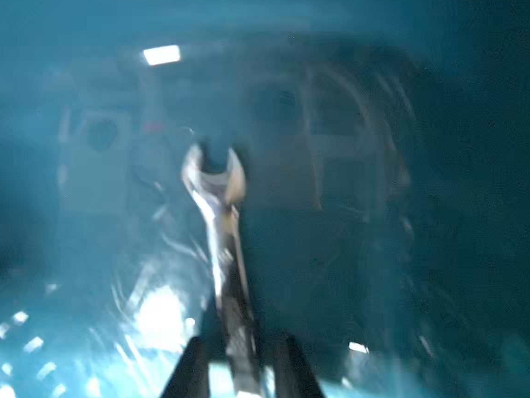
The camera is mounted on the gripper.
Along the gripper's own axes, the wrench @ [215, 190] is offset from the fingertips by 0.2 inches to the left, 1.9 inches up and 0.4 inches forward.
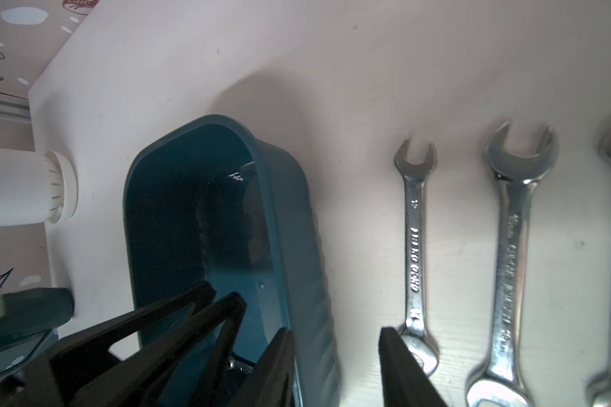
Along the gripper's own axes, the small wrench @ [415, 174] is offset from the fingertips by 2.1 inches to the right, 1.4 inches up and 3.4 inches forward.
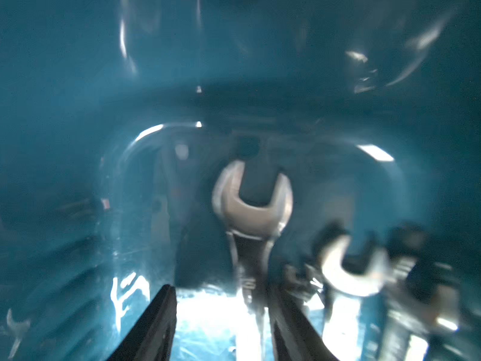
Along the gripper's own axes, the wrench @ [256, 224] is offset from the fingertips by 0.6 inches to the right, 1.2 inches up and 0.4 inches forward.
